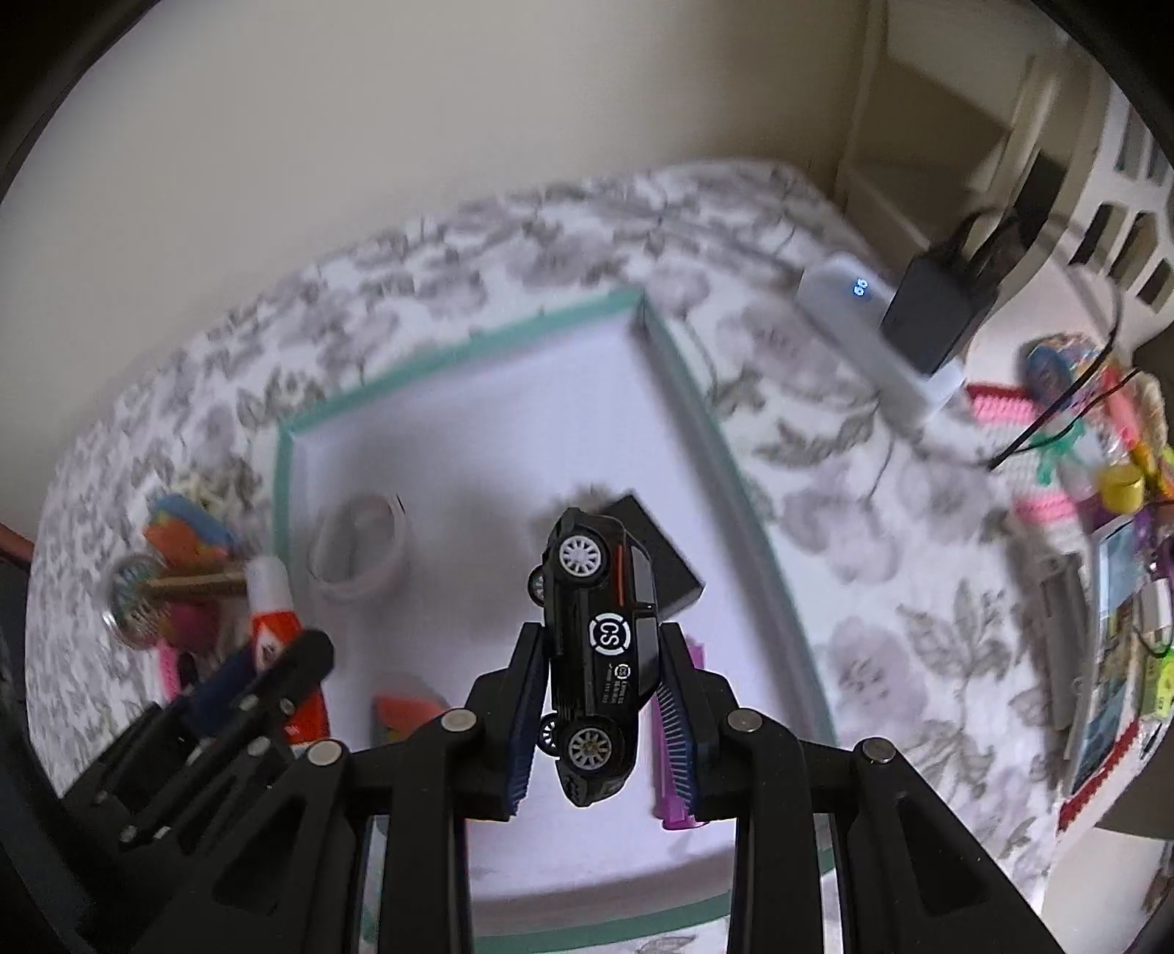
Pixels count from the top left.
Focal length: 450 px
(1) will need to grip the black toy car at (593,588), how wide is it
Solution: 2.6 centimeters.
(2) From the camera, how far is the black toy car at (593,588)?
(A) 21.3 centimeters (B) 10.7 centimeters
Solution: B
